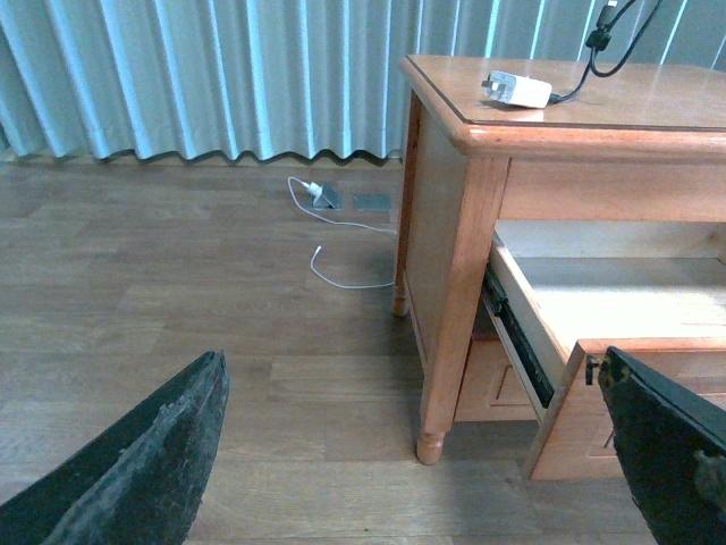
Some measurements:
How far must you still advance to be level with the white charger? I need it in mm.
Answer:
Approx. 348 millimeters.
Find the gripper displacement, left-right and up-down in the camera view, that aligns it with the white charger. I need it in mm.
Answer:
Move 119 millimeters to the right and 17 millimeters up.
